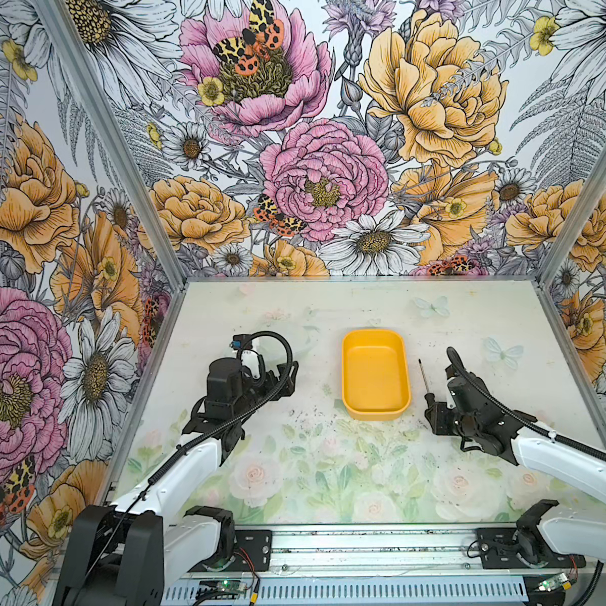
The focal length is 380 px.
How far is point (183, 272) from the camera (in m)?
1.258
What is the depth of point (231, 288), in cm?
123.4
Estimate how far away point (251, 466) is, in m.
0.864
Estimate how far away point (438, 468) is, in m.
0.862
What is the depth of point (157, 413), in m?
0.947
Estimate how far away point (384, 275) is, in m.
1.287
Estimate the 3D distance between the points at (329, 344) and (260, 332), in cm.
38.9
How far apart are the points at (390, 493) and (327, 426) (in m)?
0.204
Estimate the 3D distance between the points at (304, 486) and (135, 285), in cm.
68.6
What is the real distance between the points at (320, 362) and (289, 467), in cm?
28.5
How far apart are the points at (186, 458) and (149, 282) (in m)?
0.723
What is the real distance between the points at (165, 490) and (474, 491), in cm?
63.9
